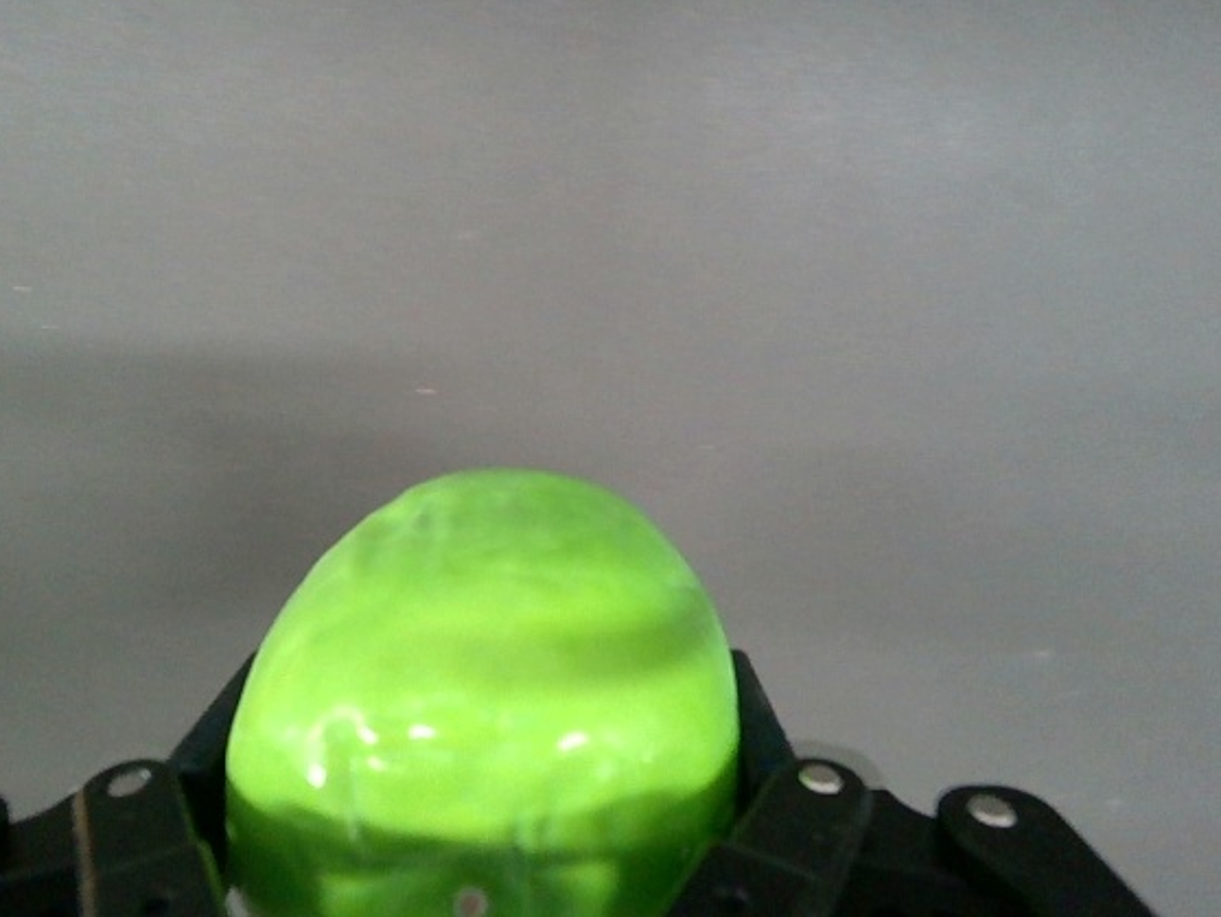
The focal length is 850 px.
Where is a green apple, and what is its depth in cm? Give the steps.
Location: (484, 718)
Edges: (243, 693), (734, 693)
Apparent span = 734 − 243 = 491 px
True span ≈ 7.3 cm
Depth = focal length × true span / apparent span = 850 × 7.3 / 491 = 12.6 cm
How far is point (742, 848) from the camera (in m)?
0.090
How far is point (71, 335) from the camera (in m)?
0.339
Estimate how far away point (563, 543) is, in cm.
14.0
